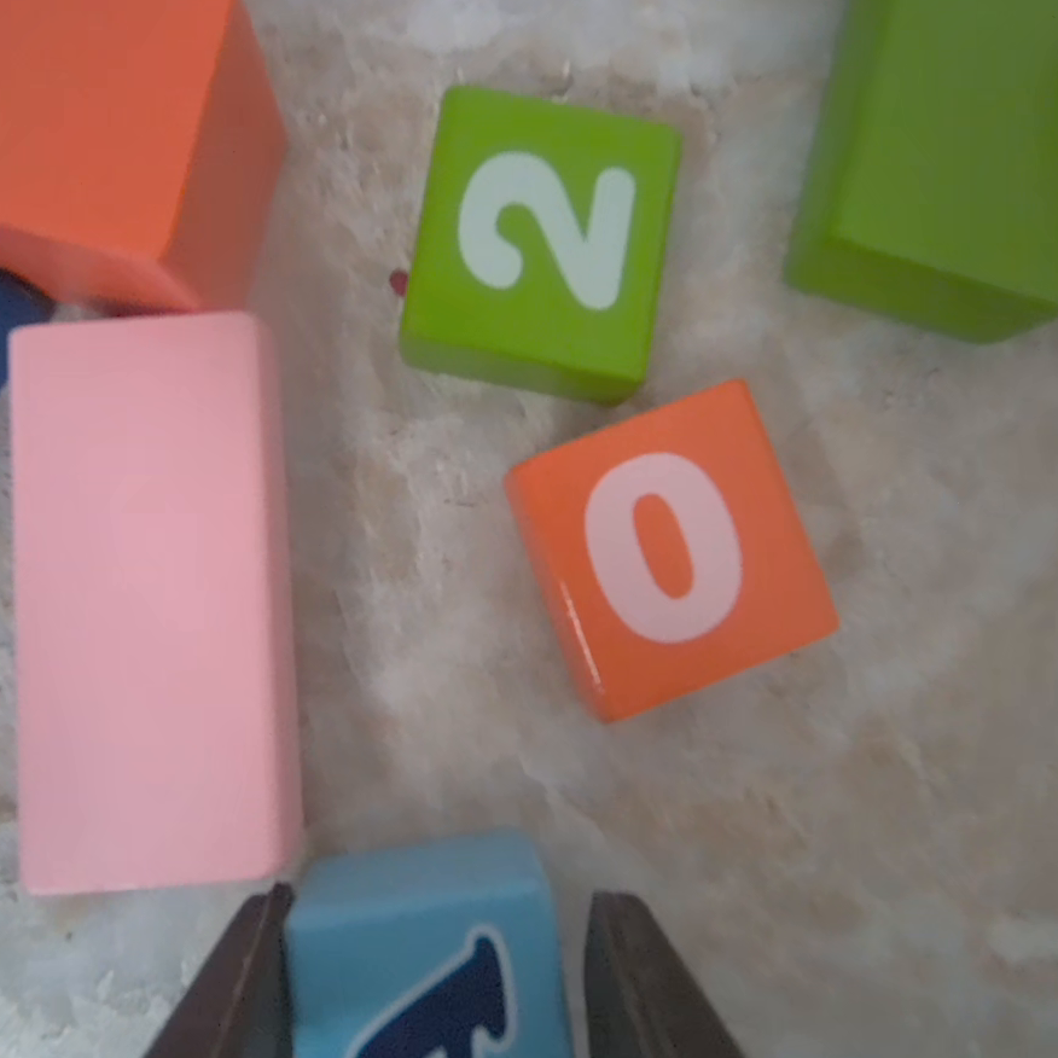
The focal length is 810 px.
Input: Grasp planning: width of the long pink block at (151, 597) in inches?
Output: 1.2 inches
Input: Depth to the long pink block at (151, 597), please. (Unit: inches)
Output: 3.7 inches
